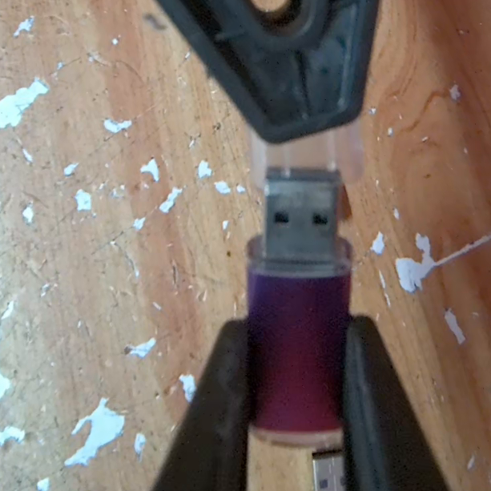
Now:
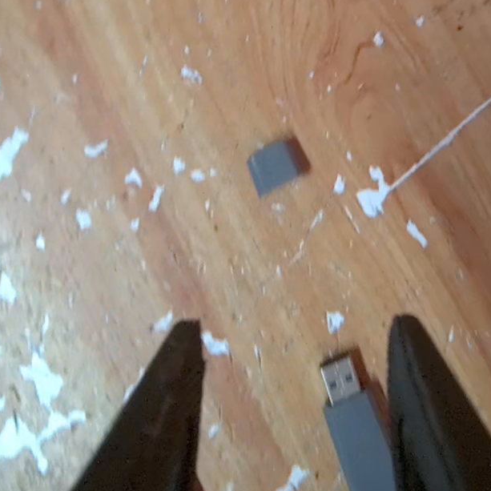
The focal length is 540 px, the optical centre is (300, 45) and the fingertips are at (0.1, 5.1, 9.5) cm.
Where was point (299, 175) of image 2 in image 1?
[335, 219]
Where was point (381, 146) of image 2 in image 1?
[434, 213]
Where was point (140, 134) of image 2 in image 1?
[170, 123]
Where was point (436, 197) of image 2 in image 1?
[485, 290]
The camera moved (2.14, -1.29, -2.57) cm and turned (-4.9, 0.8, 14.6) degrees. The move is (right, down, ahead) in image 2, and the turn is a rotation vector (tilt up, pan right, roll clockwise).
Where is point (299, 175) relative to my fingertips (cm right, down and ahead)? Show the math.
In image 1: (335, 219)
Lens distortion: small
Without the rotation = (335, 219) rotated by (4.9, -0.8, -14.6) degrees = (363, 157)
Disparity in x = 363 - 299 = 64 px
Pixels from centre = 363 - 300 = 63 px
Depth = (focal length * move right - pixels from centre * move ahead) / disparity = (540 * 2.14 - 63 * (-2.57)) / 64 = (1155.6 - (-161.91)) / 64 = 1317.51 / 64 = 20.6 cm
Right of the camera ≈ -0.1 cm
Down from the camera ≈ 4.6 cm
Offset = (right, down, depth) - fingertips = (-0.1, 4.6, 20.6) - (0.1, 5.1, 9.5) = (-0.2, -0.5, 11.1) cm
Between the fingers? no
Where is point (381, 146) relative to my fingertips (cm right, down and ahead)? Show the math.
In image 1: (434, 213)
Lens distortion: small
Without the rotation = (434, 213) rotated by (4.9, -0.8, -14.6) degrees = (455, 127)
Disparity in x = 455 - 381 = 74 px
Pixels from centre = 455 - 300 = 155 px
Depth = (focal length * move right - pixels from centre * move ahead) / disparity = (540 * 2.14 - 155 * (-2.57)) / 74 = (1155.6 - (-398.35)) / 74 = 1553.95 / 74 = 21.0 cm
Right of the camera ≈ 3.2 cm
Down from the camera ≈ 3.7 cm
Offset = (right, down, depth) - fingertips = (3.2, 3.7, 21.0) - (0.1, 5.1, 9.5) = (3.1, -1.4, 11.5) cm
Between the fingers? no
